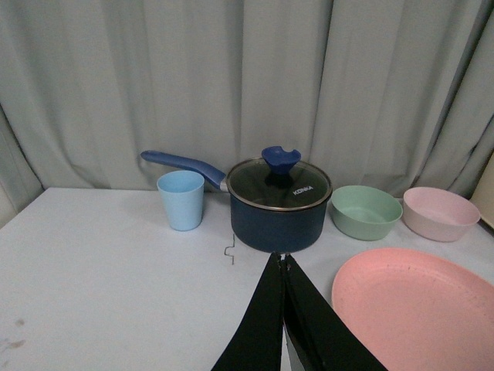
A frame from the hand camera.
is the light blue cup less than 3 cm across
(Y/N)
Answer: N
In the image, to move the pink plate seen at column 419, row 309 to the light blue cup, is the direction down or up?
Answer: up
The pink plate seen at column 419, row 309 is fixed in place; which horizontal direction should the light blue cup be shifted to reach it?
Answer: right
